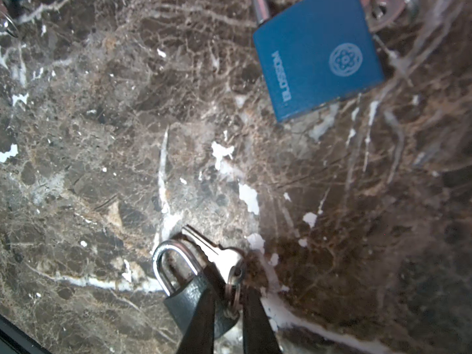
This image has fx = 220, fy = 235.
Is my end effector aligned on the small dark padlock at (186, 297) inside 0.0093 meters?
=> No.
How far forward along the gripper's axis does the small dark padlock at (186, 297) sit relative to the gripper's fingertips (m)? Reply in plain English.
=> Only counting the approach direction, the small dark padlock at (186, 297) is forward of the fingertip plane by 0.009 meters.
